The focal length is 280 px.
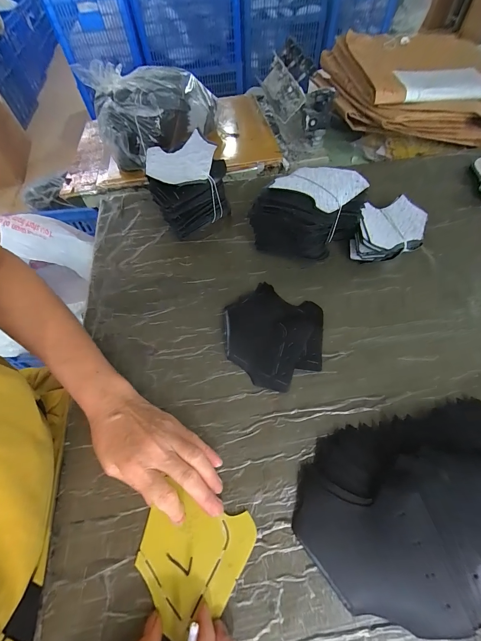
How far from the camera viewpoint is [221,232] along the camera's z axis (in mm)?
481

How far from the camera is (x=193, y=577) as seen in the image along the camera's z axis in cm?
25.0

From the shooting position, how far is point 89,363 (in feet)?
0.967

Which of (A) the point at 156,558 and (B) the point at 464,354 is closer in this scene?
(A) the point at 156,558

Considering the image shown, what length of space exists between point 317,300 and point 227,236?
19.2 centimetres

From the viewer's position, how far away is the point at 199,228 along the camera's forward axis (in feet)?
1.557

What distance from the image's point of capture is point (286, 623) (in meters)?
0.237

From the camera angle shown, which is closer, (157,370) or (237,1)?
(157,370)

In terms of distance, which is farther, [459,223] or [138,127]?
[138,127]

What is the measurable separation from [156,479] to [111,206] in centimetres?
47.5

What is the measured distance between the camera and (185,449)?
0.270 metres

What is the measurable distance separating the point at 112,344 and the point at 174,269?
147 mm

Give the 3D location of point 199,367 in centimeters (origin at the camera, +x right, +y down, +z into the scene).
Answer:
(-5.2, 6.0, 35.8)

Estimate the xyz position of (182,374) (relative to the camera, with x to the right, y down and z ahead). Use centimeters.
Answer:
(-7.3, 6.9, 35.1)

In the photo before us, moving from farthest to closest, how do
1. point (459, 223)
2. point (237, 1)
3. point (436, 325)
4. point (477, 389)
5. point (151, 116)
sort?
point (237, 1), point (151, 116), point (459, 223), point (436, 325), point (477, 389)

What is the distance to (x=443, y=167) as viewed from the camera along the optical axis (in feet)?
1.785

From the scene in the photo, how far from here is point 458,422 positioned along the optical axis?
0.300 metres

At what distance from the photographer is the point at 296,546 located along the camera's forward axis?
0.264 metres

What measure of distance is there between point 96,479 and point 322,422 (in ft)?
0.823

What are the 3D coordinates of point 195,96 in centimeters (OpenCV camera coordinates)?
(-9.6, -47.9, 59.6)

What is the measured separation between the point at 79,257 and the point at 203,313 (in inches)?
20.82

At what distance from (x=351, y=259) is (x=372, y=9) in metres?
2.590

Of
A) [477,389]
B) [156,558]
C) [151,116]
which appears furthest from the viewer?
[151,116]
